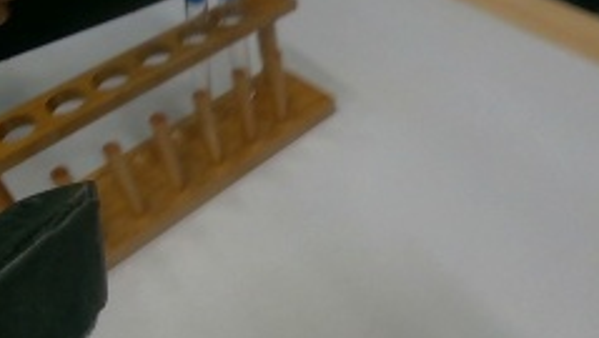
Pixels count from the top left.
the depth at point (231,221)? Answer in a sentence.
The camera sees point (231,221) at a depth of 34.8 cm.
So how far away from us is point (530,86) in this picture? Answer in a sentence.
From the lens, point (530,86) is about 42.1 cm away.
Distance, point (530,86) to point (1,329)? Answer in a sentence.
Point (530,86) and point (1,329) sit about 42.6 cm from each other.
What is the distance between the camera and point (261,276)? Answer in a sentence.
The depth of point (261,276) is 31.7 cm.
Can you see whether point (565,83) or point (489,316) is farther from the camera? Answer in a sentence.
In this photo, of point (565,83) and point (489,316), the more distant one is point (565,83).
Which is at a greater distance from the camera, point (577,161) or point (1,329)? Answer in a sentence.
Comparing how far point (577,161) and point (1,329) are from the camera, the farther is point (577,161).
